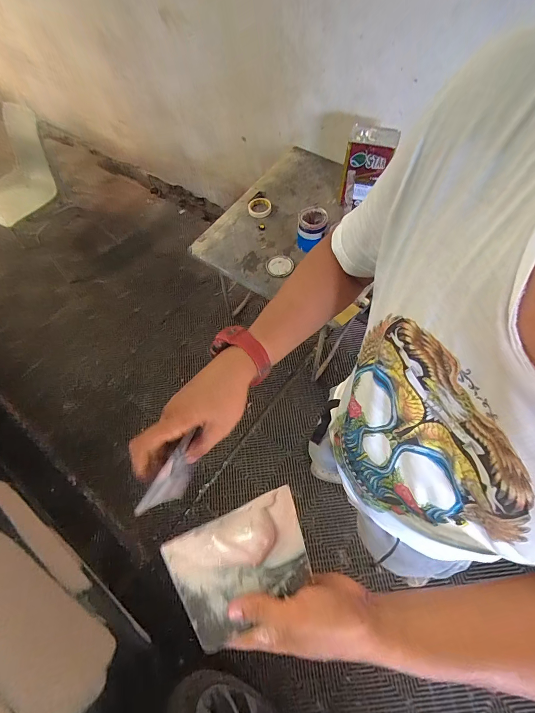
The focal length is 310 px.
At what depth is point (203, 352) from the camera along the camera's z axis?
5.693ft

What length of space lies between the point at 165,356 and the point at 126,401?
1.049 feet

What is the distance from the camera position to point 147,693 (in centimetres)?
98.8

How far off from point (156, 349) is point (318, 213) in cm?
115.8

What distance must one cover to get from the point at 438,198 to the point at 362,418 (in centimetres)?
25.0

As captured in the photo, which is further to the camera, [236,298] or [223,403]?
[236,298]

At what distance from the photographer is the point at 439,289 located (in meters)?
0.247

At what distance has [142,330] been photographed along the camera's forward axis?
5.911 feet

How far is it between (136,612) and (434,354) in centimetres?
146.9

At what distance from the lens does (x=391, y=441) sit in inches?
13.60

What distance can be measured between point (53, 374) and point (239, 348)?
1759 mm

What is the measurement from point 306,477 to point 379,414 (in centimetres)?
117.5

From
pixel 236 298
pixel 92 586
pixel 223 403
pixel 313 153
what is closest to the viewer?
pixel 223 403

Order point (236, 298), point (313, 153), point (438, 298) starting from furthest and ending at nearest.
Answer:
point (236, 298) > point (313, 153) > point (438, 298)

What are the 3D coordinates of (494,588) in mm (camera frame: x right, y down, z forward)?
(217, 222, 296)

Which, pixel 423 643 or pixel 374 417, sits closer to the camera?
pixel 423 643

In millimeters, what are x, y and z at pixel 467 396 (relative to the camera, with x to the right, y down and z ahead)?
(157, 31, 245)

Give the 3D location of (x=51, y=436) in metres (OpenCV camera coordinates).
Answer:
(-1.064, 0.396, 1.526)

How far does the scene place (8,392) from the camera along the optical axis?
1.585 metres

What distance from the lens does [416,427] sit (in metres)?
0.304

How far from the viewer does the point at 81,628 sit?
0.788 meters

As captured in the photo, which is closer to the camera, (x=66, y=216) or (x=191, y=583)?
(x=191, y=583)

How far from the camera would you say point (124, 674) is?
1001mm
